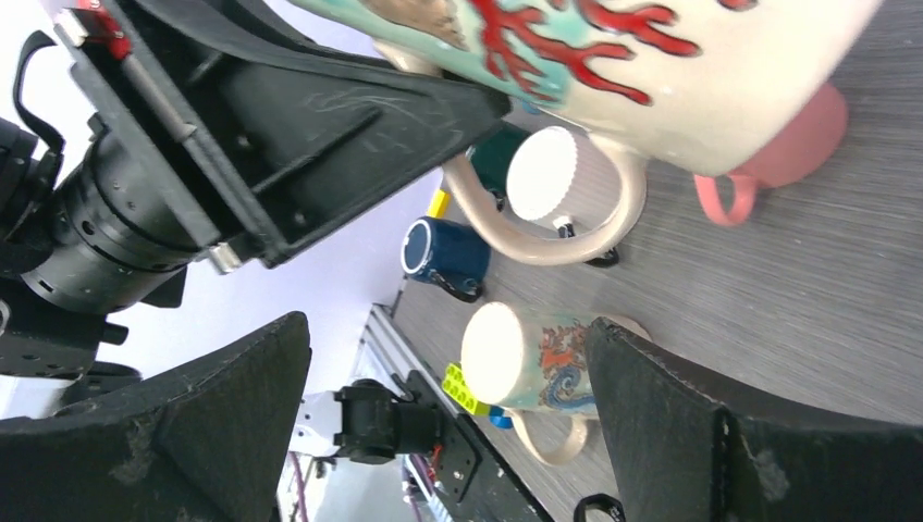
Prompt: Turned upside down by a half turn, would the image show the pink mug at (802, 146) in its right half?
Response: No

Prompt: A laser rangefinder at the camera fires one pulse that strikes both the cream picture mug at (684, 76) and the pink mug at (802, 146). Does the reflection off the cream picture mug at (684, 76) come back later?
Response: No

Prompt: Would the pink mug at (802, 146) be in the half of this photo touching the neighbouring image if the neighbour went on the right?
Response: Yes

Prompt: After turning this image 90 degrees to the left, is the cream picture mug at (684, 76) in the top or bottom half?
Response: Top

